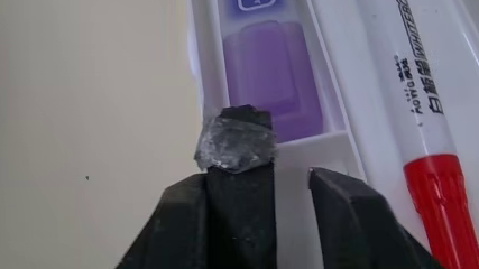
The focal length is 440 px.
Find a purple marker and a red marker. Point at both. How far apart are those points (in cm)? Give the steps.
Purple marker: at (269, 73), depth ≈ 12.9 cm
Red marker: at (433, 173), depth ≈ 11.2 cm
Offset across the image ≈ 4.9 cm
Depth offset = 12.9 - 11.2 = 1.7 cm
Total distance = sqrt(offset across the image^2 + depth offset^2) = sqrt(4.9^2 + 1.7^2) = 5.2 cm
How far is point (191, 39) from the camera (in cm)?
16.0
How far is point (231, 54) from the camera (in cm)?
13.9
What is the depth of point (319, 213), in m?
0.10
